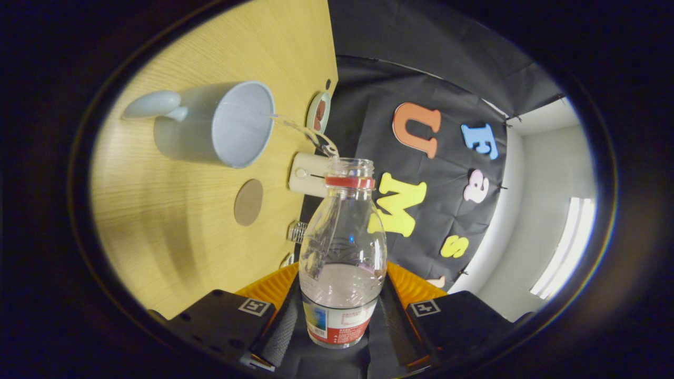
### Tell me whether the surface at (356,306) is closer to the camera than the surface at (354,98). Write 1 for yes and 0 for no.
1

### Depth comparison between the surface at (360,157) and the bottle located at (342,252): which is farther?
Probably the surface at (360,157).

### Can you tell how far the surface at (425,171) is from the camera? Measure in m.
Somewhere near 0.874 m.

